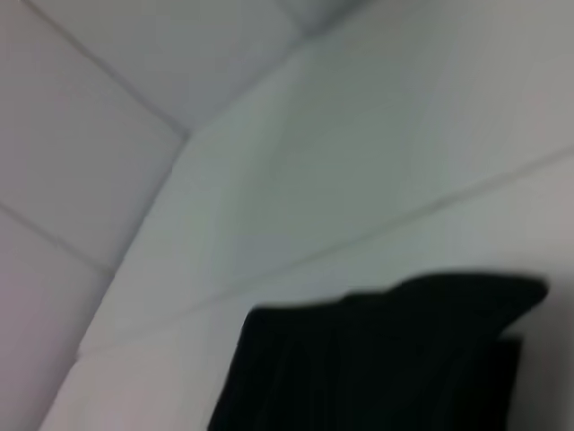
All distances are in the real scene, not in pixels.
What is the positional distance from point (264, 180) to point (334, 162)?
158mm

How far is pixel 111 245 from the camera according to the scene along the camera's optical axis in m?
1.047

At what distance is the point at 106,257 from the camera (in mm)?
1031

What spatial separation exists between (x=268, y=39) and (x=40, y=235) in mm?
543

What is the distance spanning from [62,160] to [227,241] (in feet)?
1.605

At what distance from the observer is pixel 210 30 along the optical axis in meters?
1.035

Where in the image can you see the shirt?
(377, 360)

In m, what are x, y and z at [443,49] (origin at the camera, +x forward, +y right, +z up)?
(0.583, 0.161, 0.178)

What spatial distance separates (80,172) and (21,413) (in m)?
0.434

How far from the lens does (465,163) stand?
42.9cm

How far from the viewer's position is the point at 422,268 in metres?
0.393

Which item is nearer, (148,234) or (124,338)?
(124,338)

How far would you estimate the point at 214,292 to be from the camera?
64.5 centimetres

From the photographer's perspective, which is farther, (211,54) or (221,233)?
(211,54)

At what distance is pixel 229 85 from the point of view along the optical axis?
3.705 ft

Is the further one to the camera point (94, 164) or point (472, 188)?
point (94, 164)

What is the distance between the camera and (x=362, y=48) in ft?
2.531

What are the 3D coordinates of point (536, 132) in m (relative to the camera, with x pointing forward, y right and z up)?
(0.391, 0.174, 0.060)
